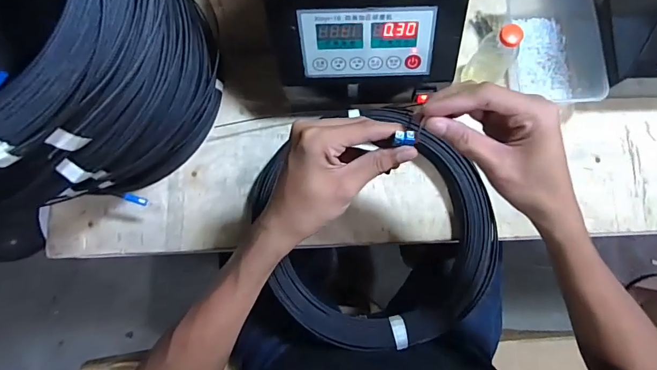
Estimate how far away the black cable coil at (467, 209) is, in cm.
54.2
